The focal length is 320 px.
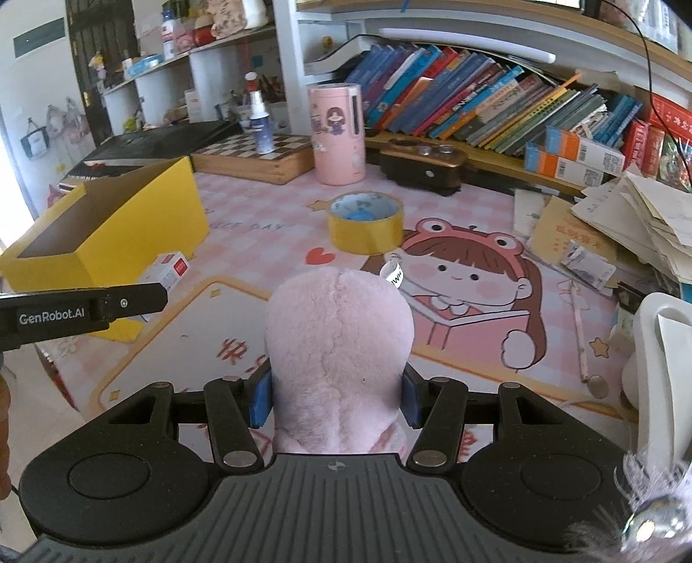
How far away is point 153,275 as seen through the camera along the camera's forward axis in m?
0.197

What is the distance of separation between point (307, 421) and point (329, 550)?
0.229 feet

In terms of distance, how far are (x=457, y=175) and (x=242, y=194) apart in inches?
13.86

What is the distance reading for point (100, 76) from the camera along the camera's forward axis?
127.9 centimetres

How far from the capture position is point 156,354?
0.903 feet

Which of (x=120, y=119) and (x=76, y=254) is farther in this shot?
(x=120, y=119)

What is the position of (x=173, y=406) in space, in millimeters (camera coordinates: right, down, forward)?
(-45, 33, 78)

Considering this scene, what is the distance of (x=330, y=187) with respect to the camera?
0.508 meters

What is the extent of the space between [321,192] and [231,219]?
0.147 m

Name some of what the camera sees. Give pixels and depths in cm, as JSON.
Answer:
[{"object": "pink plush toy", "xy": [339, 351], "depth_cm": 11.2}, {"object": "staple box", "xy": [166, 270], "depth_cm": 19.9}, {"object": "yellow tape roll", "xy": [365, 222], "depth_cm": 33.9}, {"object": "yellow box", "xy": [112, 229], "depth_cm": 25.3}, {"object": "pencil", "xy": [578, 329], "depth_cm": 24.9}]

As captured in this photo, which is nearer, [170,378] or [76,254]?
[76,254]

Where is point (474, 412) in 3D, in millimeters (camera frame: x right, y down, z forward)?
(41, 36, 83)

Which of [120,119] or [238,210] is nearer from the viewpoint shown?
[238,210]

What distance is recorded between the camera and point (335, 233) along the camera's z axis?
36.6 cm

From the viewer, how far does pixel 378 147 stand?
566 mm

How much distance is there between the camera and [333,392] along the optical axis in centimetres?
10.6

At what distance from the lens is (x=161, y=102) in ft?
3.236

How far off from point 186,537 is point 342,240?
0.345m
